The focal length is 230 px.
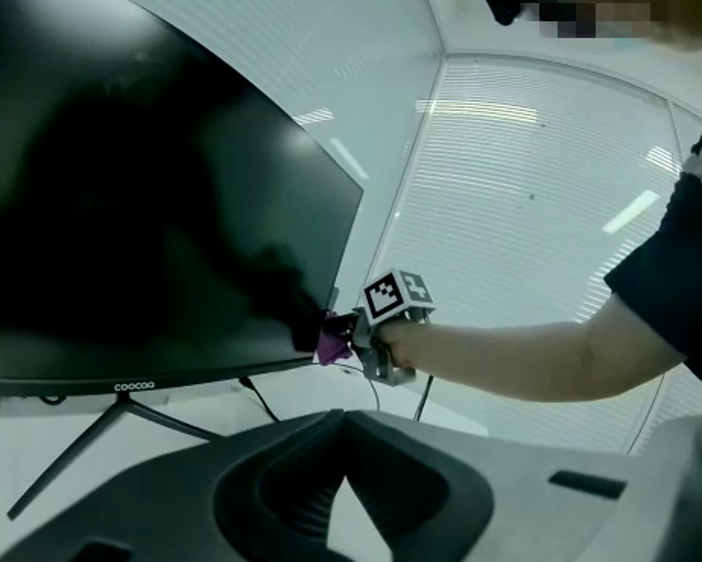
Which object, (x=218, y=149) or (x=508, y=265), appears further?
(x=508, y=265)

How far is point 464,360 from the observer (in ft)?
0.811

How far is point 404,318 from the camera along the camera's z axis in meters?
0.322

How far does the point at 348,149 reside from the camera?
0.626m

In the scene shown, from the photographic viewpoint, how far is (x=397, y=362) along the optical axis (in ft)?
1.035

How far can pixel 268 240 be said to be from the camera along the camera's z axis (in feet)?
0.961

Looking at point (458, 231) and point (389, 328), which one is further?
point (458, 231)

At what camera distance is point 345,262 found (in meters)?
0.783

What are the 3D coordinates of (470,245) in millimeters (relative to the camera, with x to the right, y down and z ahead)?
(431, -135, 781)

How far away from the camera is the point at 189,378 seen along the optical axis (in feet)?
0.750

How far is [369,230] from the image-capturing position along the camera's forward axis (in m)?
0.846

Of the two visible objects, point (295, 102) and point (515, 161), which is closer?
point (295, 102)

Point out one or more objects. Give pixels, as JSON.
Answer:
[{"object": "monitor", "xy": [90, 204]}]

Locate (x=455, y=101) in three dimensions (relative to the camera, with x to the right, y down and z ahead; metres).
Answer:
(0.477, -0.842, 0.876)

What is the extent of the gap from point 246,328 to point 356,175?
58.0cm

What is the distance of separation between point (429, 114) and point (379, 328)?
107.6 centimetres

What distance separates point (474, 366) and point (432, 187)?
0.818 metres

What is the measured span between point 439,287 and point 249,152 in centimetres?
74.2
